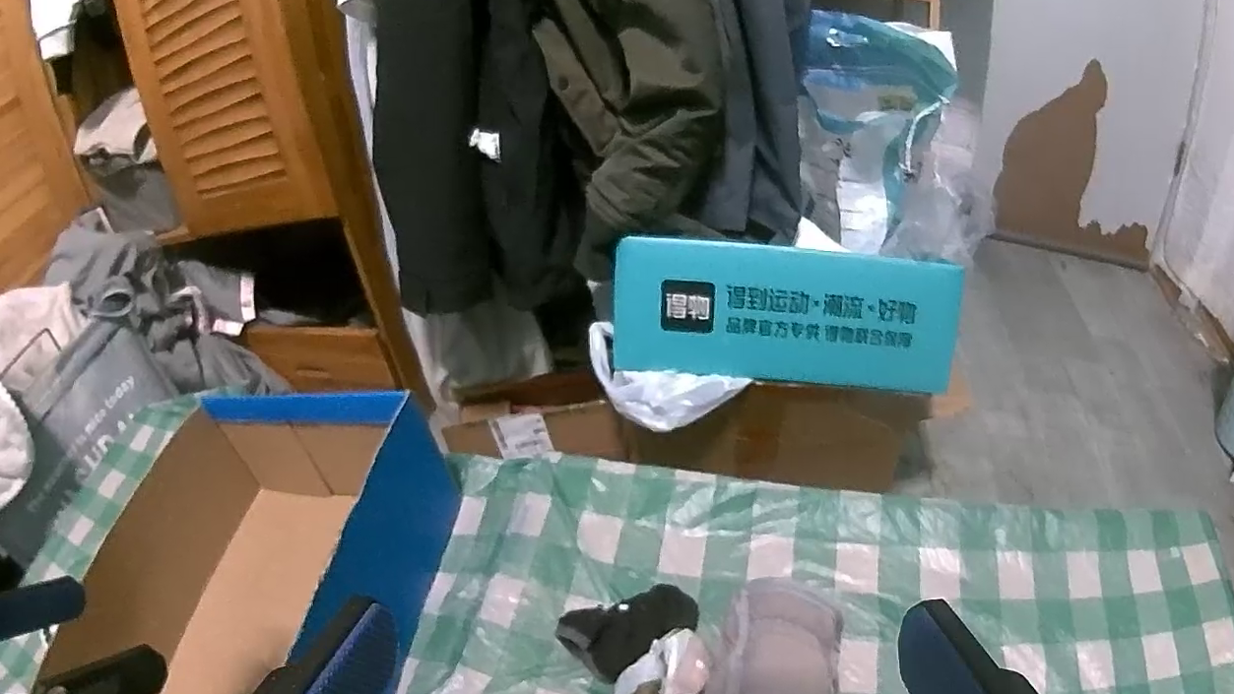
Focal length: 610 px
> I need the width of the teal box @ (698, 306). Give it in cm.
Approximately 12.9 centimeters
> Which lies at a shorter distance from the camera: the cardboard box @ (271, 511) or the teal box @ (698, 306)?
The cardboard box
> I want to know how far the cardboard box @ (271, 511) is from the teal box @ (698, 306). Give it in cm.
Approximately 43.5 centimeters
